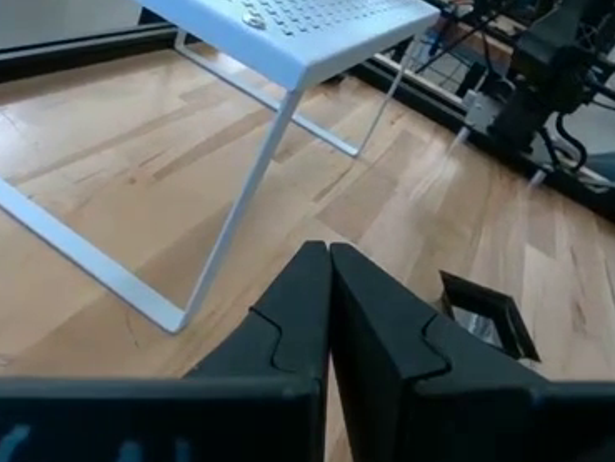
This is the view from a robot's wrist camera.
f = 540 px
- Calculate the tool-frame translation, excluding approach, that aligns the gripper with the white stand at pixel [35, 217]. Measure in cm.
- 14.5 cm to the left and 6.3 cm down
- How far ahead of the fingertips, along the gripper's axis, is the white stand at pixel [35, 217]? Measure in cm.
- Roughly 16.8 cm
